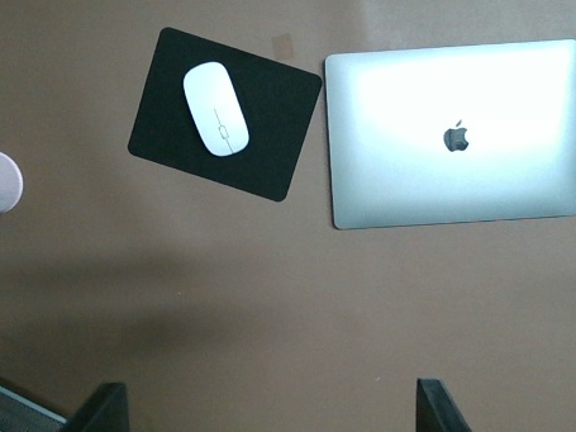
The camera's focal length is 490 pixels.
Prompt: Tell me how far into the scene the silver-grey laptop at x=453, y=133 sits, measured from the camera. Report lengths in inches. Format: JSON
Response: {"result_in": 22.8}

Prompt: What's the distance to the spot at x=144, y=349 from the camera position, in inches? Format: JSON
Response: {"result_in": 25.5}

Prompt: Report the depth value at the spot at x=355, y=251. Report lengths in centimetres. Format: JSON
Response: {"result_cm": 61.3}

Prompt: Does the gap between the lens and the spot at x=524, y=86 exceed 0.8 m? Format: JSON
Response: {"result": false}

